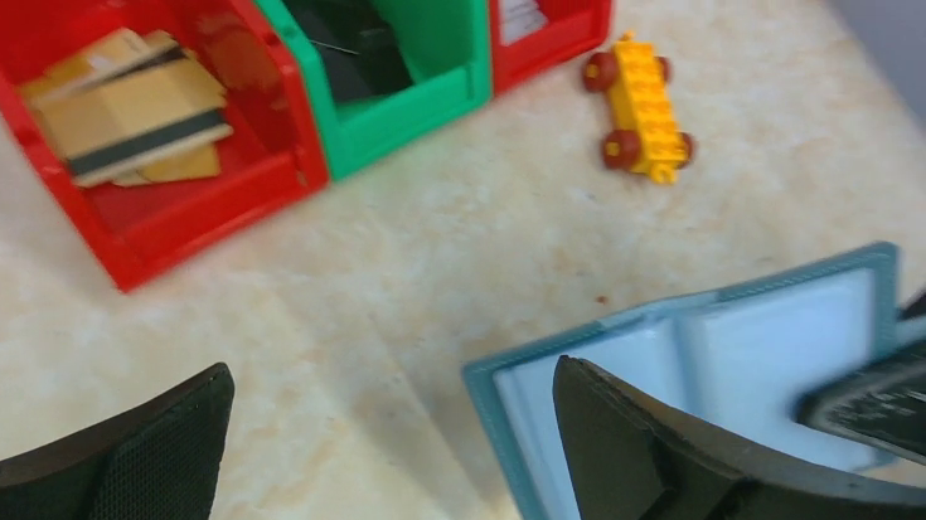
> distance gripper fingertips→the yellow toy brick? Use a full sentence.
Measured from the fingertips, the yellow toy brick is 30.2 cm away.
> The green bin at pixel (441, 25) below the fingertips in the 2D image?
No.
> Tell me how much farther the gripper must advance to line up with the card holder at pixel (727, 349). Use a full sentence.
Only counting the approach direction, the card holder is forward of the fingertip plane by 3.3 cm.
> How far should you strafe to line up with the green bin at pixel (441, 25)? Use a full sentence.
In the left-right direction, the green bin is displaced from the claw by 2.4 cm right.
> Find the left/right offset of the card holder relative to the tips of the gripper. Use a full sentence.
Measured sideways from the fingers, the position of the card holder is 12.0 cm right.
